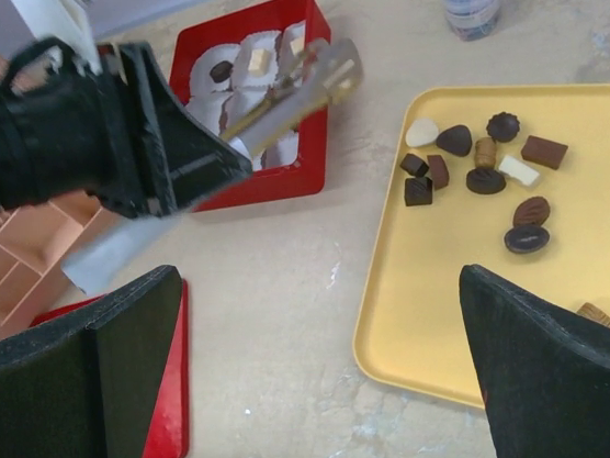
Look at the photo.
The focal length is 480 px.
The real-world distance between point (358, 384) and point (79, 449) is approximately 374 mm.
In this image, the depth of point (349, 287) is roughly 478 mm.
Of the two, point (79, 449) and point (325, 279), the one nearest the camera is point (79, 449).
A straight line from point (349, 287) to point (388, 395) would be 110 mm long.
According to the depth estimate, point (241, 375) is 495 mm from the camera.
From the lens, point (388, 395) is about 424 mm away.
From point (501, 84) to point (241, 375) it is 404 mm.
